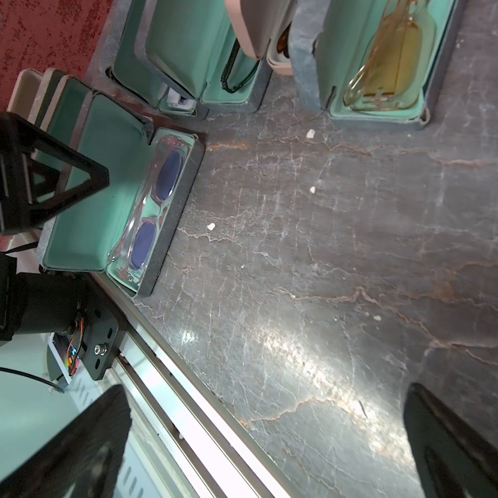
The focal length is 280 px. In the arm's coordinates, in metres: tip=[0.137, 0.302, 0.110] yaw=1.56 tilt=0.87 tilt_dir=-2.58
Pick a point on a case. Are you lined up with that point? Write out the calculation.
Case: pixel (325, 30)
Where the gripper would land if lowered vertically: (351, 364)
Offset right in the picture ~ 0.019 m (as if seen from straight overhead; perspective puts the point's pixel left of the landing spot)
Offset up in the picture ~ 0.160 m
Picture right, in the arm's axes = (cos(yaw), sin(yaw)) = (cos(1.56), sin(1.56)) = (0.011, 1.000)
Picture up, in the arm's axes = (-sin(yaw), cos(yaw)) = (-1.000, 0.011)
Move = offset right * picture right + offset up * picture up = 0.019 * (0.011, 1.000) + 0.160 * (-1.000, 0.011) = (-0.160, 0.021) m
Goal = tip + move = (0.137, 0.302) + (-0.160, 0.021) = (-0.023, 0.323) m
Length of the move = sqrt((-0.160)**2 + 0.021**2) = 0.161 m
Lined up (within 0.02 m)? 0.161 >= 0.02, so no
